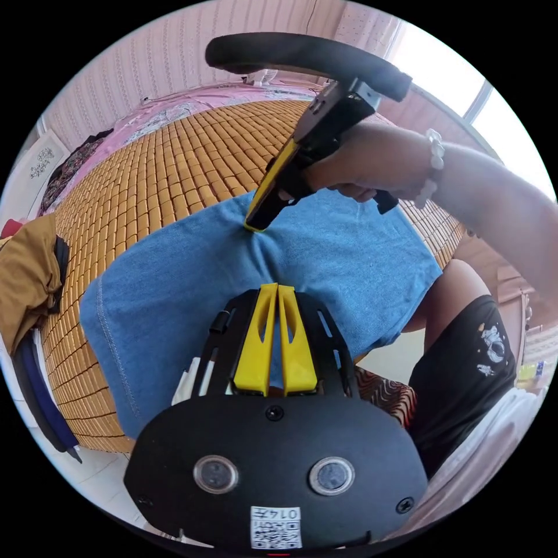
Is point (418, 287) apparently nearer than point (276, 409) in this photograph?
No

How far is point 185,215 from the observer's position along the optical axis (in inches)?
8.04

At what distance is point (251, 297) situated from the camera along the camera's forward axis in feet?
0.34

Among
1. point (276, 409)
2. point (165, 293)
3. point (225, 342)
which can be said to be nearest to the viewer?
point (276, 409)

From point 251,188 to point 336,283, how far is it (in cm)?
19.6

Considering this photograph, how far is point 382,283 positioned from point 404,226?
14.2 centimetres

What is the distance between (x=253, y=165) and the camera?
0.25 metres

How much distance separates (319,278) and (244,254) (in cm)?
9.1

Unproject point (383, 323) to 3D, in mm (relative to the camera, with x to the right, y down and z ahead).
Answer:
(127, 48, 178)

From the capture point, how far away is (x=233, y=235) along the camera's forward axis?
0.19 metres

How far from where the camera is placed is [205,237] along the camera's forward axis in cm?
18.2

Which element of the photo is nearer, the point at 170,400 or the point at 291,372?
the point at 291,372

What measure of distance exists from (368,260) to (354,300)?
64mm

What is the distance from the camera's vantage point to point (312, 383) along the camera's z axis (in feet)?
0.20

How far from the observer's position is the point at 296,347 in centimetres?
7.6

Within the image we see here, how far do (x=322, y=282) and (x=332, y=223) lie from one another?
0.297 feet

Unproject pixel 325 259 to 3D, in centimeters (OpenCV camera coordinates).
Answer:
(5.4, -3.1, 19.4)

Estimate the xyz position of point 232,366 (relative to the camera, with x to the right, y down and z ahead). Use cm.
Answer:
(-2.2, 3.6, 6.5)

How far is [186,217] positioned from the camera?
0.619 ft

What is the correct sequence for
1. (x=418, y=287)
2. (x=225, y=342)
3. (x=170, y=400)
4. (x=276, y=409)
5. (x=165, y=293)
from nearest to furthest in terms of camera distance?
(x=276, y=409), (x=225, y=342), (x=170, y=400), (x=165, y=293), (x=418, y=287)

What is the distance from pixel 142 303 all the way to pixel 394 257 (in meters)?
0.34

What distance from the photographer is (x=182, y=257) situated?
169 millimetres

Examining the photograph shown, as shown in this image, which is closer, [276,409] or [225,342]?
[276,409]
